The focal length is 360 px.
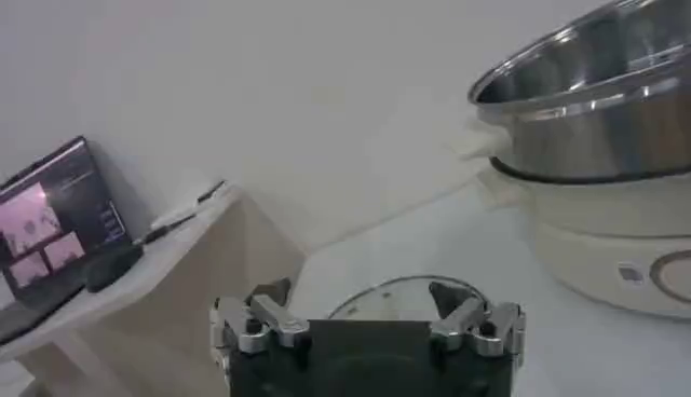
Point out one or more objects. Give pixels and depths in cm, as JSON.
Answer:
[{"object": "lit laptop", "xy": [59, 220], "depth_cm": 78.3}]

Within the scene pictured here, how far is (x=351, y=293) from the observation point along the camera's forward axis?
570 mm

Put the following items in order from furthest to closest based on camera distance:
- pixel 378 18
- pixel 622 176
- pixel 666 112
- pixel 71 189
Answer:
pixel 71 189 > pixel 378 18 > pixel 622 176 > pixel 666 112

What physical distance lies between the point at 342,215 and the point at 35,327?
0.534 m

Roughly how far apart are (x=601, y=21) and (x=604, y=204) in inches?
10.54

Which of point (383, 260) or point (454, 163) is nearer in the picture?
point (383, 260)

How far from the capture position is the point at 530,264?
0.441m

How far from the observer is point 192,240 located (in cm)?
56.4

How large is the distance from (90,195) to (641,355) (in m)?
0.933

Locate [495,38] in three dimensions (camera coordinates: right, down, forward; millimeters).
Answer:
(252, -280, 601)

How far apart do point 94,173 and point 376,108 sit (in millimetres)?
605

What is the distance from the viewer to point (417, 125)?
2.197 ft

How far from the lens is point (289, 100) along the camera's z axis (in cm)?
67.8

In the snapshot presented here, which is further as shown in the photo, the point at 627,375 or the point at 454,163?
the point at 454,163

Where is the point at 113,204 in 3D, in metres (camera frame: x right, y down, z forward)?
(-0.496, 0.003, 0.754)

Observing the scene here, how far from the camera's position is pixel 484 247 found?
512 millimetres

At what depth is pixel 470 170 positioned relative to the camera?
69.1 centimetres

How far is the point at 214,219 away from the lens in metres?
0.638
